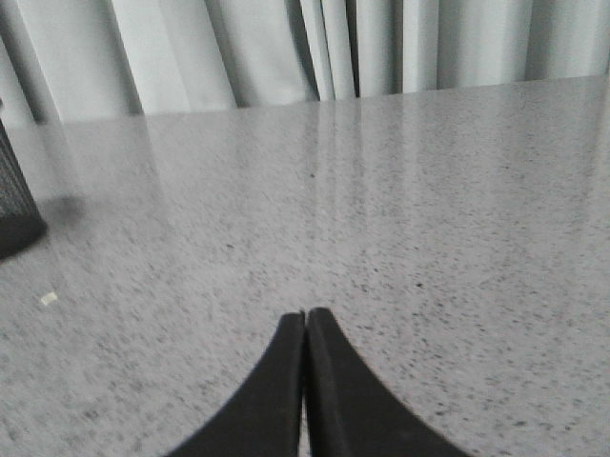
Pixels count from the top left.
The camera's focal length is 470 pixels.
Is the point at 372,185 more in the foreground than the point at 422,378? (Y/N)
Answer: N.
depth check: the point at 309,106 beyond the point at 480,157? (Y/N)
Answer: Y.
Depth to the point at 503,136, please. Tell me briefly.
Answer: About 44.0 centimetres from the camera.
Roughly how much farther back than the point at 506,388 is the point at 229,351? Tell me briefly.
Answer: About 3.5 centimetres.
What is the true 3D distance from the point at 506,388 to the point at 422,378? Tell me briefly.
Answer: 3.3 centimetres
Now find how far the point at 309,106 is from the point at 503,136. Tell me briefly.
Answer: roughly 25.6 centimetres
